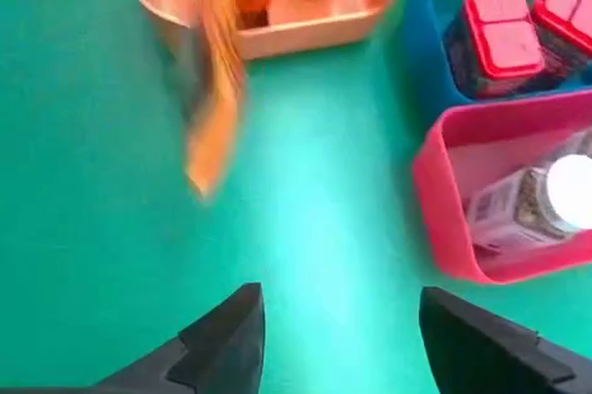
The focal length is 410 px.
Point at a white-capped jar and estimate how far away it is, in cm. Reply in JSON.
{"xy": [551, 202], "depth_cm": 24.5}
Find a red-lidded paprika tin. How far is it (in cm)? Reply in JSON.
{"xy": [489, 37], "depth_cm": 29.2}
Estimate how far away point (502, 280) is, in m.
0.29
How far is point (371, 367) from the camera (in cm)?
32.6
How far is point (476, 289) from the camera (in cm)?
34.9
